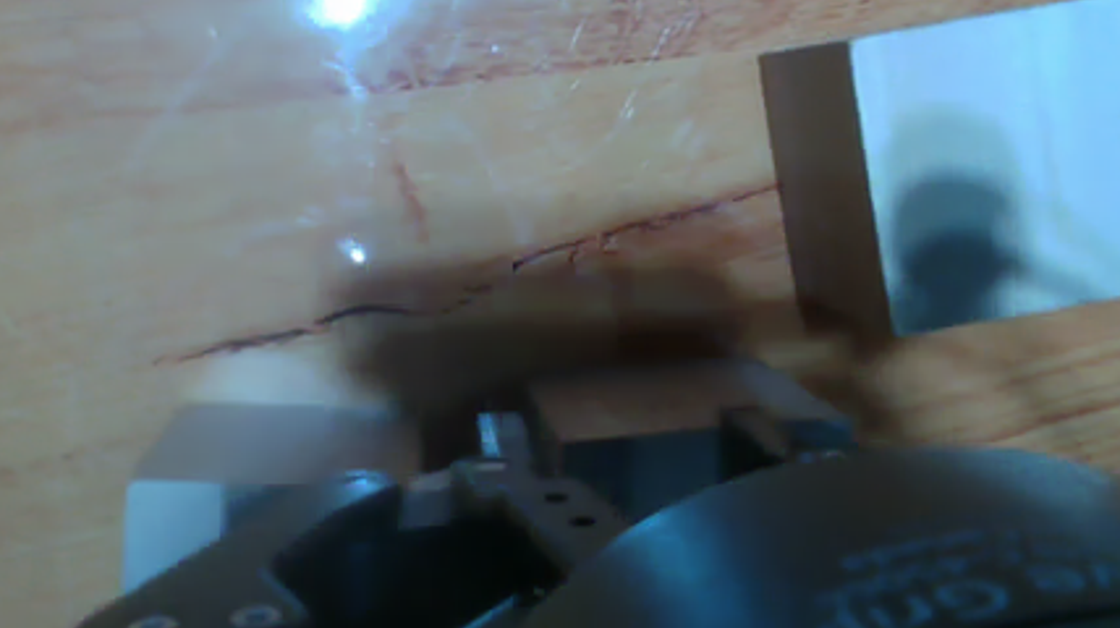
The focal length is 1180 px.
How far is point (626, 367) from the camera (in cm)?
28.9
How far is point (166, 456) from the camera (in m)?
0.247
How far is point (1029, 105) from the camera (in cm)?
23.6
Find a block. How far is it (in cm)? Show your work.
Pixel: (964, 147)
Edge pixels: (944, 25), (994, 316)
Apparent span = √((994 - 944)² + (316 - 25)²) = 295 px
Real span ≈ 5.9 cm
Distance from the camera = focal length · real span / apparent span = 1180 · 5.9 / 295 = 23.6 cm
